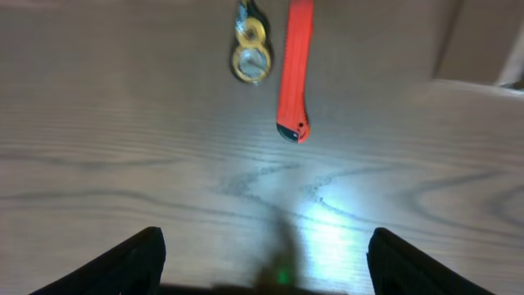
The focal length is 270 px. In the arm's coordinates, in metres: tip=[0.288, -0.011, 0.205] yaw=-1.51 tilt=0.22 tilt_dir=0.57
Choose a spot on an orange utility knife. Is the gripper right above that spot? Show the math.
Orange utility knife: at (291, 115)
Where the gripper would land: (283, 130)
Offset right in the picture ≈ 0.009 m
Offset up in the picture ≈ 0.016 m
Picture right, in the arm's axes = (cos(yaw), sin(yaw)) = (cos(-1.51), sin(-1.51)) = (0.061, -0.998)
Picture up, in the arm's axes = (-sin(yaw), cos(yaw)) = (0.998, 0.061)
Move = offset right * picture right + offset up * picture up = 0.009 * (0.061, -0.998) + 0.016 * (0.998, 0.061) = (0.017, -0.008) m
Goal = tip + move = (0.288, -0.011) + (0.017, -0.008) = (0.305, -0.019) m
Length of the move = sqrt(0.017^2 + (-0.008)^2) = 0.019 m
Lined up (within 0.02 m)? 0.019 < 0.02, so yes
